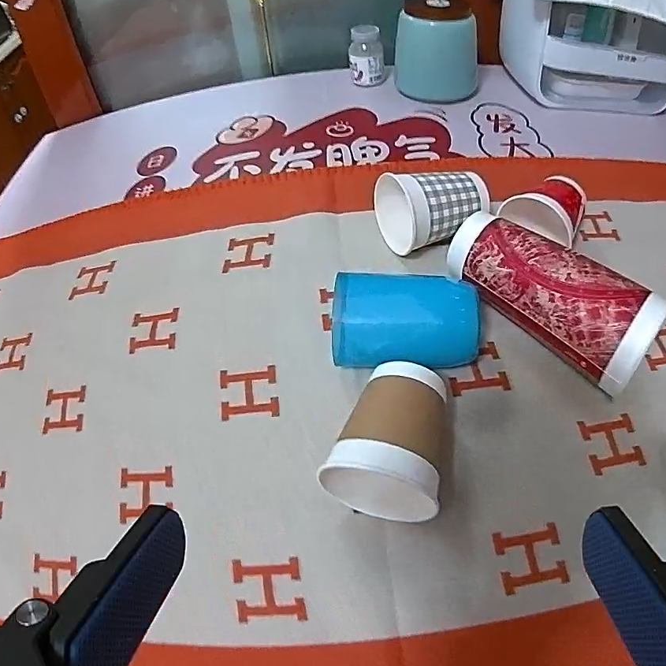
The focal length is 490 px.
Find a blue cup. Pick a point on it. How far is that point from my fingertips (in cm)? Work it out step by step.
Where the fingertips would meet: at (376, 502), depth ≈ 13.1 cm
Blue cup: at (405, 330), depth ≈ 34.8 cm
Forward = object depth − fingertip depth = 34.8 − 13.1 = 21.7 cm
Right of the fingertips ≈ 2.0 cm
Down from the fingertips ≈ -6.7 cm
Straight-line distance = √(forward² + right² + down²) = √(21.7² + 2.0² + (-6.7)²) = 22.8 cm
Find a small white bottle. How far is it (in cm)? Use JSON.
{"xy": [365, 55], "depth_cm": 60.3}
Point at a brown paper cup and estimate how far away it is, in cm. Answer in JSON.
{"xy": [388, 448], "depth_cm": 28.6}
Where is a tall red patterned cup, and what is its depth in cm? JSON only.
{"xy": [563, 303], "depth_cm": 33.9}
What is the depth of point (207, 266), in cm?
46.0
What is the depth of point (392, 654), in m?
0.28
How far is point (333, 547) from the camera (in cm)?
32.4
